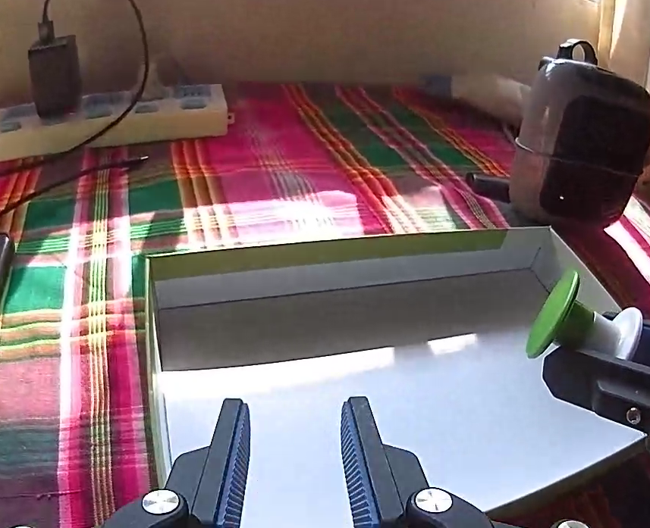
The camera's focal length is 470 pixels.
<question>Depth to point (472, 79), please.
(1) 2.4 in
(2) 9.9 in
(3) 20.2 in
(4) 4.9 in</question>
<answer>3</answer>
<question>Depth to the power strip near (90, 127), please.
(1) 1.5 in
(2) 6.5 in
(3) 3.1 in
(4) 13.7 in</question>
<answer>4</answer>
<question>Depth to point (228, 394), please.
(1) 16.7 in
(2) 7.6 in</question>
<answer>2</answer>
<question>Depth to point (262, 148), please.
(1) 14.9 in
(2) 32.3 in
(3) 6.9 in</question>
<answer>1</answer>
<question>Depth to point (510, 432), please.
(1) 5.4 in
(2) 7.8 in</question>
<answer>2</answer>
